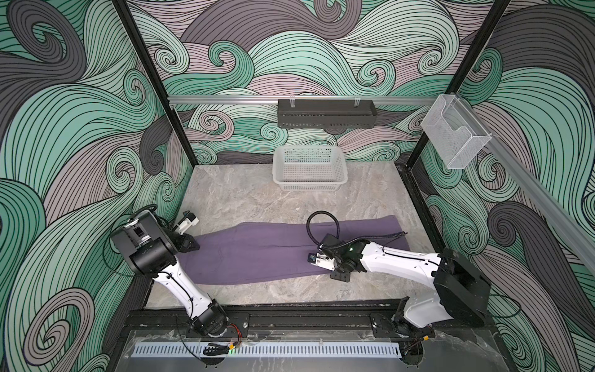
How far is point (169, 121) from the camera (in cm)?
103.1
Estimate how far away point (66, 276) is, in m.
0.568
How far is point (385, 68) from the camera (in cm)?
88.4
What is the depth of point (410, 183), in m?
1.207
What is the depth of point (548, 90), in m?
0.598
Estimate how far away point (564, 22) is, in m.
0.568
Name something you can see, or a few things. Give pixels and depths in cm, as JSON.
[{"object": "white slotted cable duct", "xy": [359, 352], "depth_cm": 70.4}, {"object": "white perforated plastic basket", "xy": [294, 168], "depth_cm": 121.9}]
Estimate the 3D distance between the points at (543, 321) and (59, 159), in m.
1.329
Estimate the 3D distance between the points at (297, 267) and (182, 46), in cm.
92.9
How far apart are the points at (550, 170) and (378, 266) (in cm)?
53.0
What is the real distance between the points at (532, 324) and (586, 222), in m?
0.335
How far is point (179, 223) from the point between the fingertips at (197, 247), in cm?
13.6
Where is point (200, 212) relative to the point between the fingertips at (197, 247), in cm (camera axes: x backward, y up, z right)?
-12.4, 12.7, -3.7
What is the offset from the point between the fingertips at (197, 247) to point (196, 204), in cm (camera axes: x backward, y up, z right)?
-15.9, 16.1, -7.2
